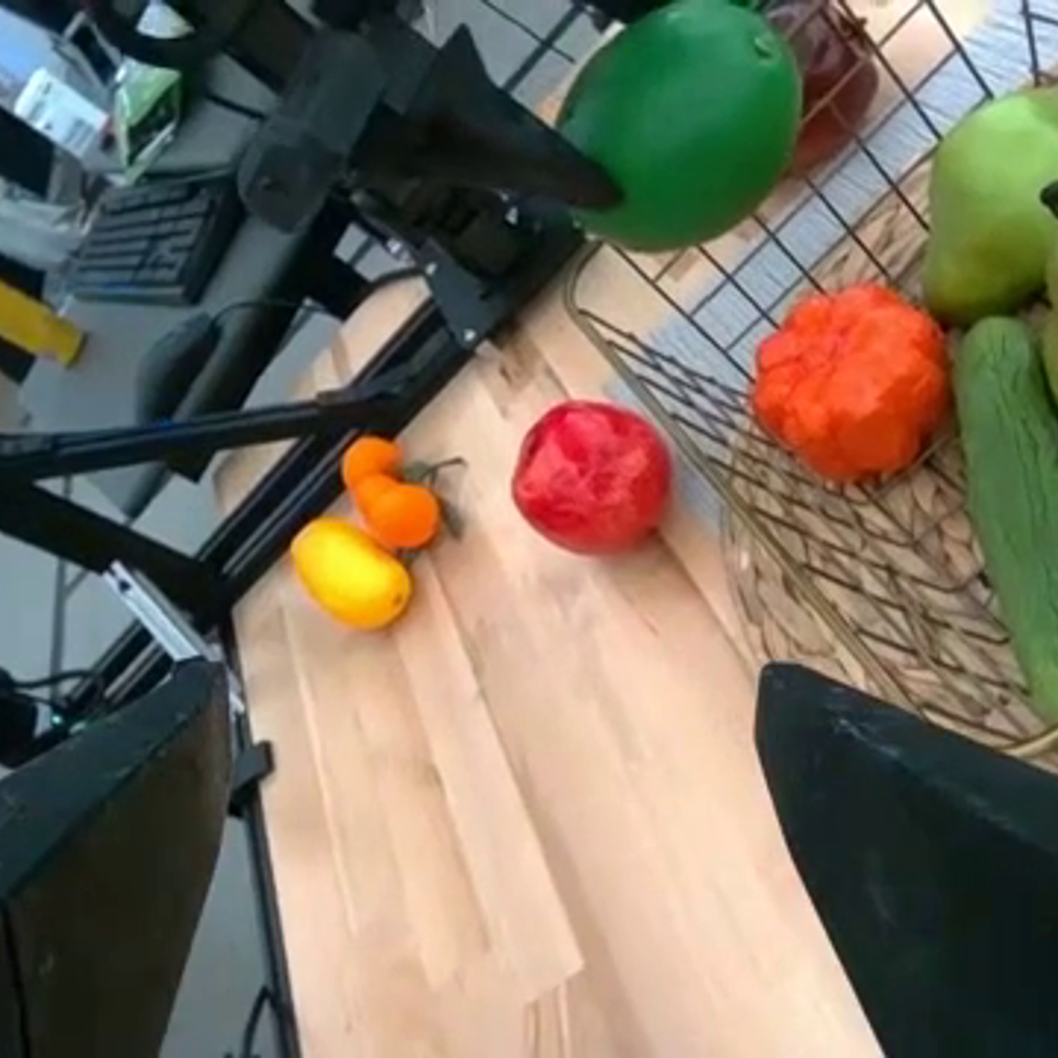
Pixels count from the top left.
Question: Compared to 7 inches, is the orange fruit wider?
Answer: no

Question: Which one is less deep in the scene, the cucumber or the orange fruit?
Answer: the cucumber

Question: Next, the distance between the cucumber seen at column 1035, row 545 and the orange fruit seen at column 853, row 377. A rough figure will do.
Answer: 4 inches

